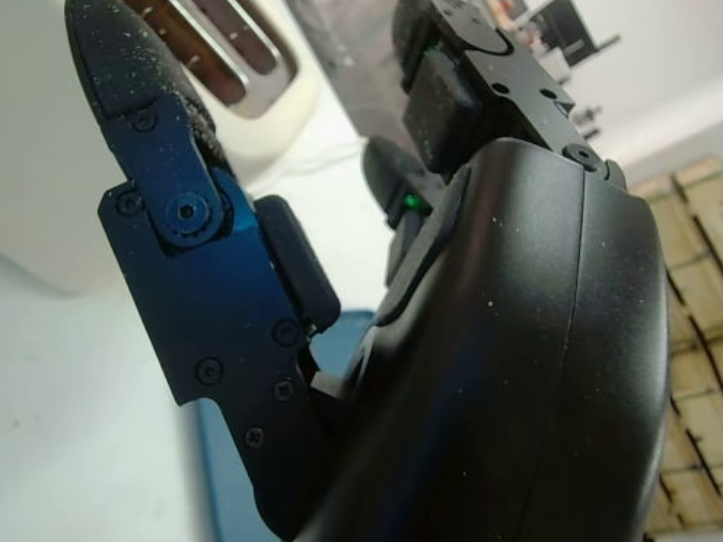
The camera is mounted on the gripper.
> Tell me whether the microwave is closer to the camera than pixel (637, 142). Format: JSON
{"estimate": null}
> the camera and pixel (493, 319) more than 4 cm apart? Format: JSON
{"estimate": true}
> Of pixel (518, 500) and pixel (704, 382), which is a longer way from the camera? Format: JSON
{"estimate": "pixel (704, 382)"}
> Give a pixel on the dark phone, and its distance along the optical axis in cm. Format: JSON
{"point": null, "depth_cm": null}
